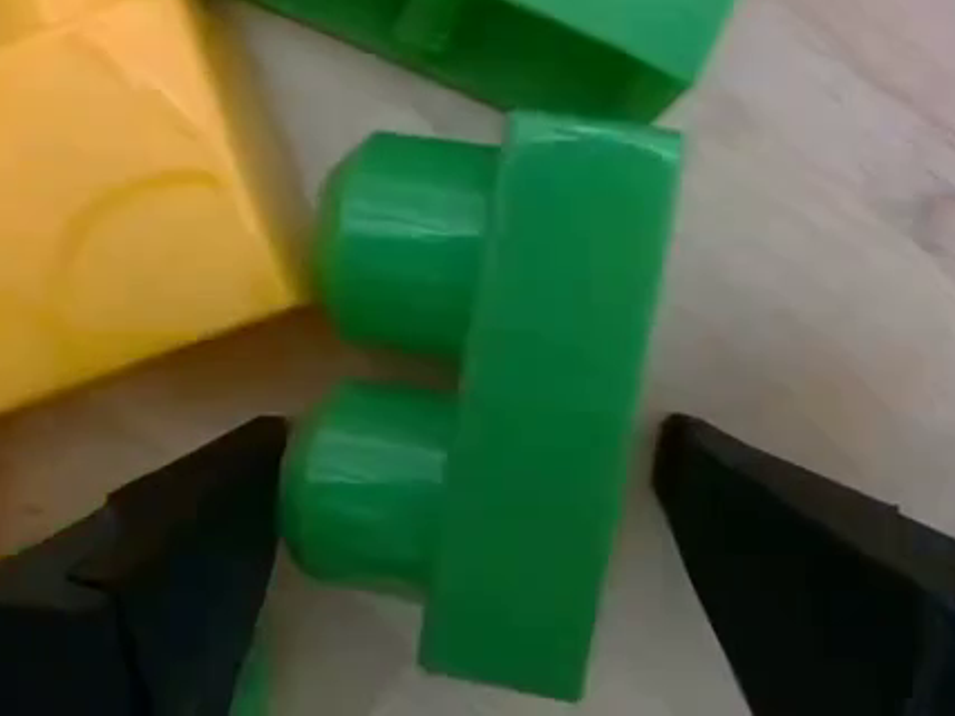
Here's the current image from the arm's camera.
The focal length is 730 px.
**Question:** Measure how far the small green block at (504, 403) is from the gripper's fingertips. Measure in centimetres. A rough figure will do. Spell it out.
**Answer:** Three centimetres.

